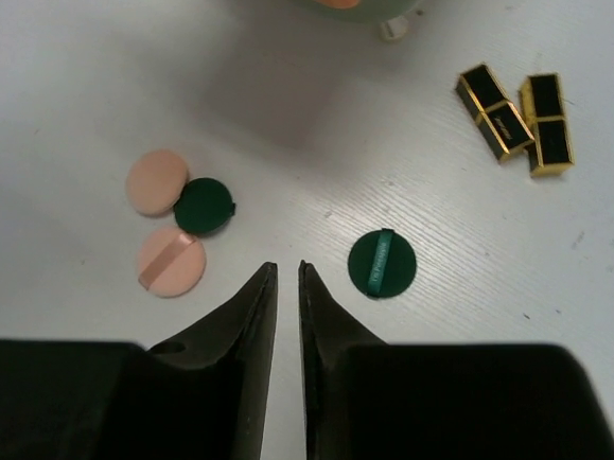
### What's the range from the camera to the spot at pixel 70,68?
about 40.8 cm

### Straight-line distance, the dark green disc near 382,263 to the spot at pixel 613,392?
about 17.8 cm

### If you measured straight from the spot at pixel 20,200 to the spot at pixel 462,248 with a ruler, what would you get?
about 39.8 cm

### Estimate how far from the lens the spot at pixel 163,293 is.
about 33.8 cm

